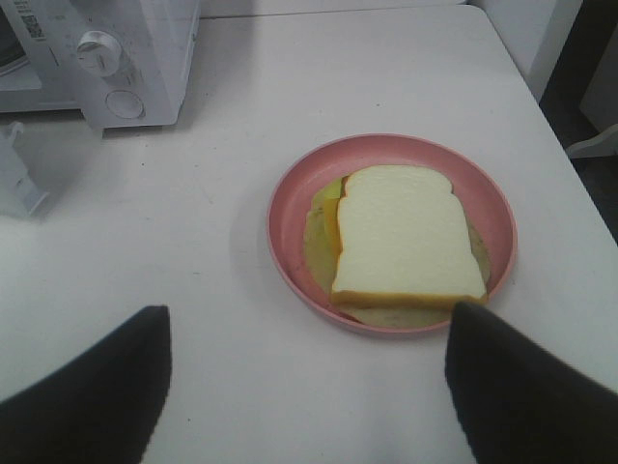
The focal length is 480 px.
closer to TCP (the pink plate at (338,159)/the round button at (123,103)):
The pink plate
